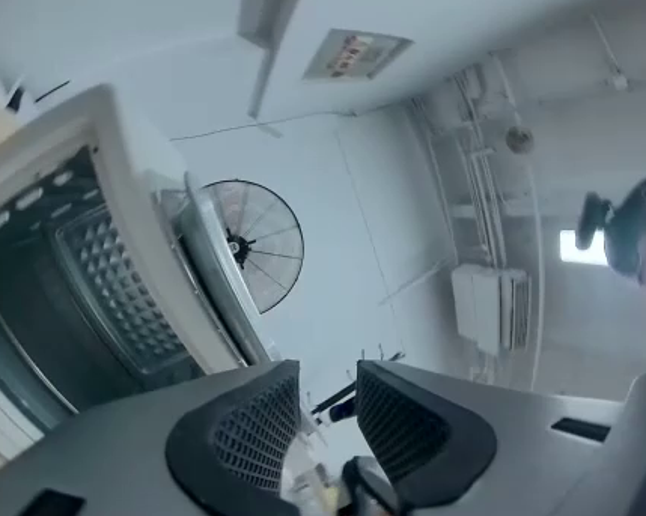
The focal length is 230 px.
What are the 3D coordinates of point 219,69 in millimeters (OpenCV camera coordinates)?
(-517, -911, 850)

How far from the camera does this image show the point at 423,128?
1976 millimetres

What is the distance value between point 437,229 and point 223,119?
2211 mm

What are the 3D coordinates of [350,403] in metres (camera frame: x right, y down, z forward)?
(0.175, 0.986, 1.386)

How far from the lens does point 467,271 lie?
6.785 feet

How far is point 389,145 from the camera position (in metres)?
1.951

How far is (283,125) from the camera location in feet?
5.142

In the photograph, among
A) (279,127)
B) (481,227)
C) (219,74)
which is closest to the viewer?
(219,74)

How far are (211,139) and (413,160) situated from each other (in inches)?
71.78

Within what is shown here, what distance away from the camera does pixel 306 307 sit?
1.809 meters

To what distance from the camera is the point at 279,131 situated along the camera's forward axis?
5.124 ft

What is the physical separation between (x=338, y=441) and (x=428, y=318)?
5.236 ft

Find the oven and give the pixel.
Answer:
(74, 161)

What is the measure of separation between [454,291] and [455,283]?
10.2cm

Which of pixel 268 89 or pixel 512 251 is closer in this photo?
pixel 268 89

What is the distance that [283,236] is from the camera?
1.304 meters

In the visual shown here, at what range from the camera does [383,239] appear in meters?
2.030

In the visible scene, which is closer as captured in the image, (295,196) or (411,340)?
(295,196)
